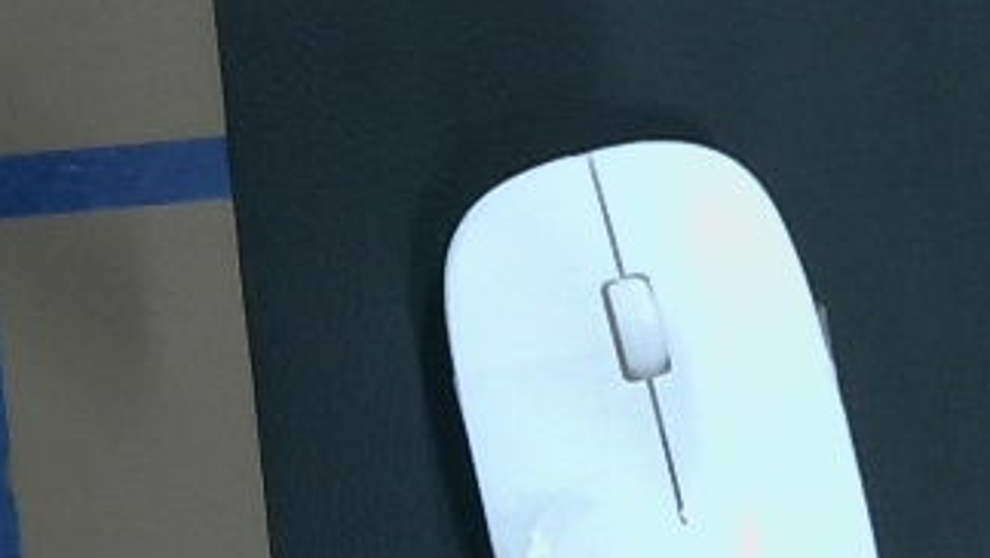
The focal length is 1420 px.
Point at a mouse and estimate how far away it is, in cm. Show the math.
Pixel: (666, 464)
Endpoints: (485, 525), (853, 443)
Span in pixels = sqrt((853 - 485)^2 + (525 - 443)^2) = 377 px
Actual span ≈ 6.3 cm
Distance = focal length * actual span / span in pixels = 1420 * 6.3 / 377 = 23.7 cm
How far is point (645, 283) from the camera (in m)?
0.232
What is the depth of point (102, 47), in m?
0.229
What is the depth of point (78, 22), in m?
0.228
